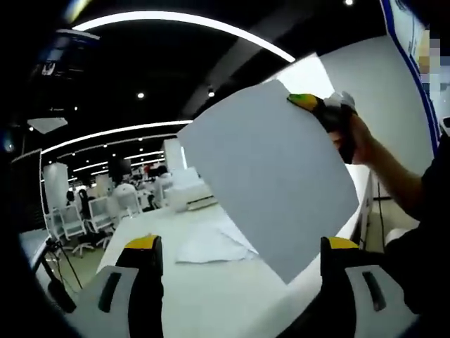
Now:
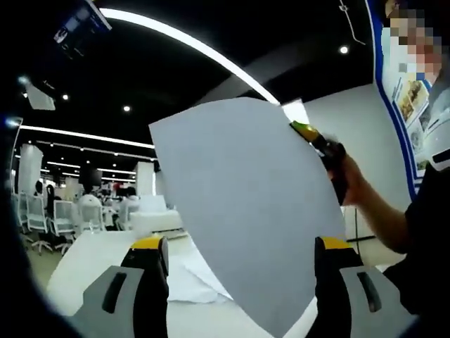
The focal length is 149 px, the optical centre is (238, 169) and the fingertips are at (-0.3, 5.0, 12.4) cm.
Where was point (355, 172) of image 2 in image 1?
[362, 131]
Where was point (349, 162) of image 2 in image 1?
[356, 120]
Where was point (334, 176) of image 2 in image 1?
[340, 137]
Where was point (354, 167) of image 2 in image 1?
[361, 126]
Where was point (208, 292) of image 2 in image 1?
[239, 250]
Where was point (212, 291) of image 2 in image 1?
[243, 248]
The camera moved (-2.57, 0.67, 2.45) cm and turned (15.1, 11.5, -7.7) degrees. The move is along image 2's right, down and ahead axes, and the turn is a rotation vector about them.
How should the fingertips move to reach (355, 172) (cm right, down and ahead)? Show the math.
Match in image 1: (362, 131)
Lens distortion: too large to triangulate
Estimated depth ≈ 21.0 cm
Right of the camera ≈ 21.5 cm
Down from the camera ≈ 0.7 cm
Offset = (right, down, depth) - fingertips = (21.5, 0.7, 21.0) - (-0.3, 5.0, 12.4) = (21.8, -4.3, 8.6) cm
Between the fingers? no
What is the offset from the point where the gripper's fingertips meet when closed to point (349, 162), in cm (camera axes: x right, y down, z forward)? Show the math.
Match in image 1: (356, 120)
Lens distortion: too large to triangulate
Estimated depth ≈ 21.2 cm
Right of the camera ≈ 20.1 cm
Down from the camera ≈ -1.3 cm
Offset = (right, down, depth) - fingertips = (20.1, -1.3, 21.2) - (-0.3, 5.0, 12.4) = (20.4, -6.3, 8.8) cm
Between the fingers? no
